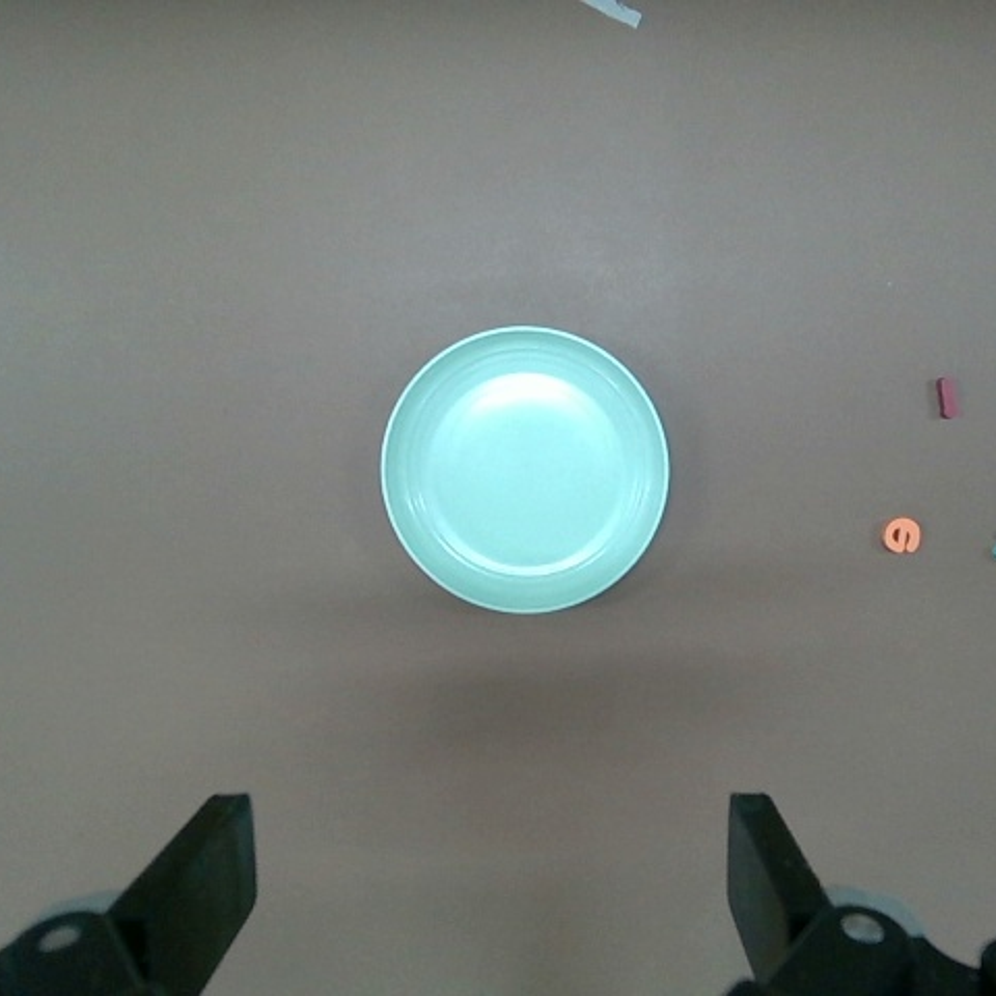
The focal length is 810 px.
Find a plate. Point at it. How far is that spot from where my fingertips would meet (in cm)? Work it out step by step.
Where the fingertips would meet: at (493, 811), depth ≈ 16.4 cm
Plate: at (526, 472), depth ≈ 57.5 cm
Ahead = object depth − fingertip depth = 57.5 − 16.4 = 41.1 cm
Right of the fingertips ≈ -0.2 cm
Down from the fingertips ≈ -8.7 cm
Total distance = √(ahead² + right² + down²) = √(41.1² + (-0.2)² + (-8.7)²) = 42.0 cm
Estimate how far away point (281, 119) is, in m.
0.552
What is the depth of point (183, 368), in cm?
57.5
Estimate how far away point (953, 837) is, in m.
0.602
